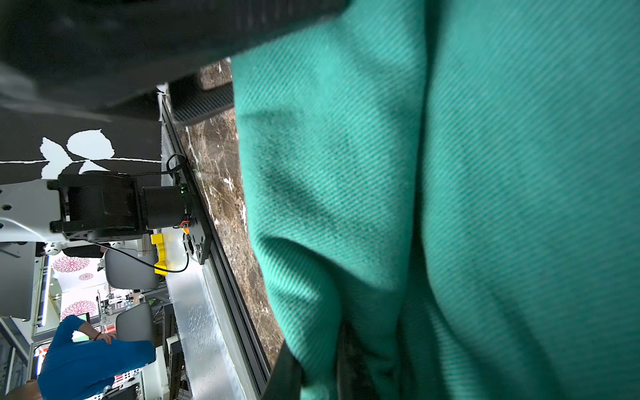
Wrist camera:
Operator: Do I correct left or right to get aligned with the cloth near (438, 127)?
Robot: Right.
